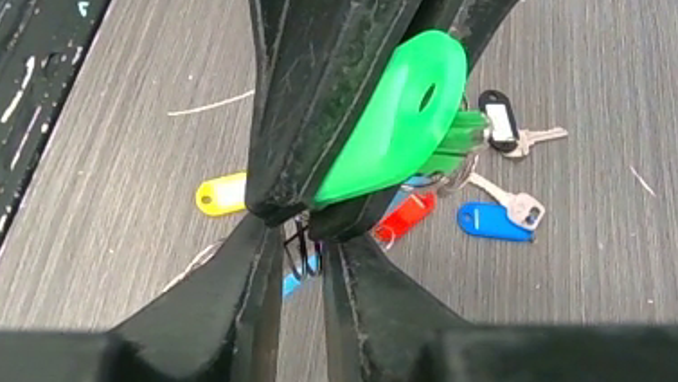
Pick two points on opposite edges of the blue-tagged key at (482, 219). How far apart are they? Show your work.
True span ≈ 3.9 cm
Endpoints: (457, 215), (519, 225)
Span in the image = √((519 - 457)² + (225 - 215)²) = 63 px
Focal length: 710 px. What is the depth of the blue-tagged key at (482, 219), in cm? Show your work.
Distance = focal length × true span / span in the image = 710 × 3.9 / 63 = 44.0 cm
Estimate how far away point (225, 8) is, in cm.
49.0
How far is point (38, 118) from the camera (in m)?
0.427
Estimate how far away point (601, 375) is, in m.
0.033
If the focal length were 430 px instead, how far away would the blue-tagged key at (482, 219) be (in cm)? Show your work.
Distance = focal length × true span / span in the image = 430 × 3.9 / 63 = 26.6 cm
